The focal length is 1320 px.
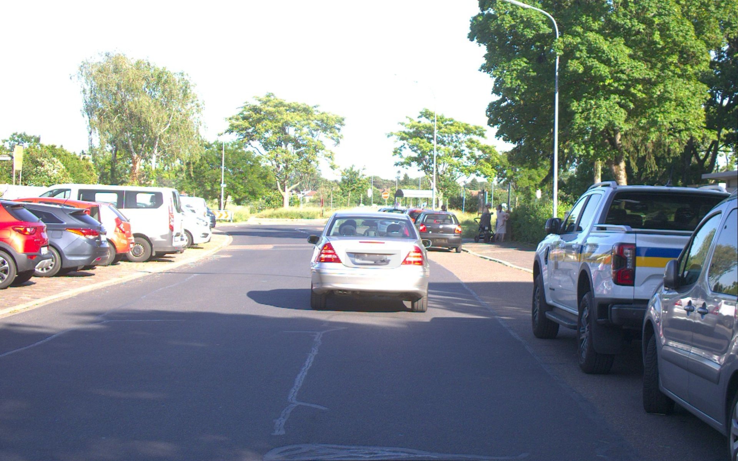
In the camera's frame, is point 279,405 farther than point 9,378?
No

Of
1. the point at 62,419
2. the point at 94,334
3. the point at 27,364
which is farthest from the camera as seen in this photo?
the point at 94,334

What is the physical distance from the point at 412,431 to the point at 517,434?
762 mm

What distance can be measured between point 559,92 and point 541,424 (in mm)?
44334

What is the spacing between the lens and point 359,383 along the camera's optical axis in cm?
1140

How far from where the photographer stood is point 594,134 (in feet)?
165

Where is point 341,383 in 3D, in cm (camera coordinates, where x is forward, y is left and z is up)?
(1159, 22, -138)

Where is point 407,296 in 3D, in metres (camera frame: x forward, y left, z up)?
(17.86, -0.55, -0.95)

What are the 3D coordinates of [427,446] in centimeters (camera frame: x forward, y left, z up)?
(884, -41, -147)

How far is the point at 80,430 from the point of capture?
9013 millimetres

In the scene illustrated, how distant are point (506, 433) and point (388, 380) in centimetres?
251

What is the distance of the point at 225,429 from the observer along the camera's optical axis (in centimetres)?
913

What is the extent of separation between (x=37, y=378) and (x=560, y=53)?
122ft

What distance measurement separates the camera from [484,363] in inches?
525

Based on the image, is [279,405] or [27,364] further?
[27,364]

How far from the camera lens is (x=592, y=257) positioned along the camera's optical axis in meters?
13.1

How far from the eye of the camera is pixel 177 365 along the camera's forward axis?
41.3 ft

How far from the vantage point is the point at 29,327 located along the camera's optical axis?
16.3m

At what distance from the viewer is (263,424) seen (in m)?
9.46

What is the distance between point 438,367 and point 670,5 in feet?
115

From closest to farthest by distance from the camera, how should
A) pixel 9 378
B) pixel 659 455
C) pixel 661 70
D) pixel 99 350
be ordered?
1. pixel 659 455
2. pixel 9 378
3. pixel 99 350
4. pixel 661 70

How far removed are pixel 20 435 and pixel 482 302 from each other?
1348 centimetres

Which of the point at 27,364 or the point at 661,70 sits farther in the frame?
the point at 661,70
